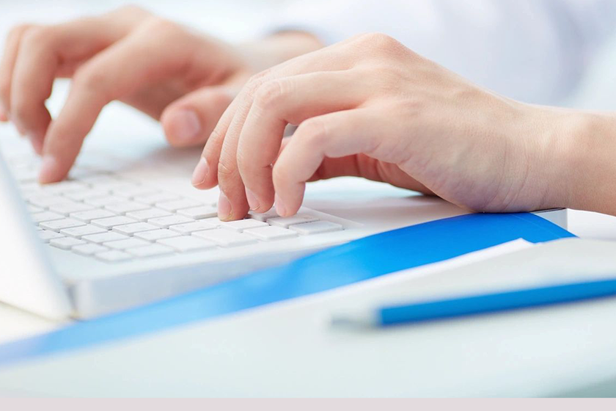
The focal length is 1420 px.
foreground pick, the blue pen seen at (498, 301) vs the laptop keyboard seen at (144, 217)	blue pen
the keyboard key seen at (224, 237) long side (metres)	0.029
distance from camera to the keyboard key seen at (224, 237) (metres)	0.642
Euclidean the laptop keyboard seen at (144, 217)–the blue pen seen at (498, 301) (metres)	0.205
